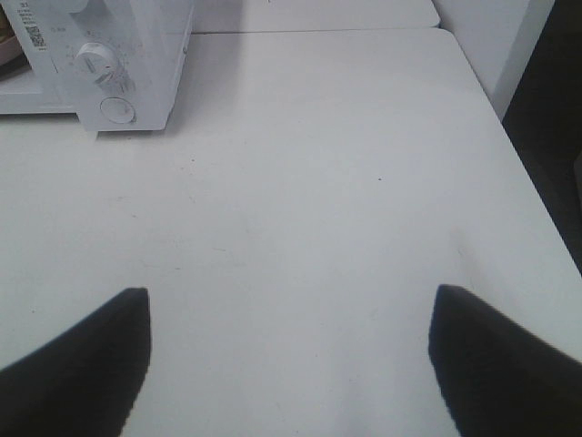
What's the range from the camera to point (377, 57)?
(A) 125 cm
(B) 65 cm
B
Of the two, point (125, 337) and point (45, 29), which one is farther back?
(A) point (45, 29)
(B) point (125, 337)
A
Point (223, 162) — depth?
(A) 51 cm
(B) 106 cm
A
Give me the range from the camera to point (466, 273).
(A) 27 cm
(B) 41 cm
B
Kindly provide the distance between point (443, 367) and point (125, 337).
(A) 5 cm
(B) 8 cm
B
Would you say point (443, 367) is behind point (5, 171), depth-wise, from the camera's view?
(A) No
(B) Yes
A
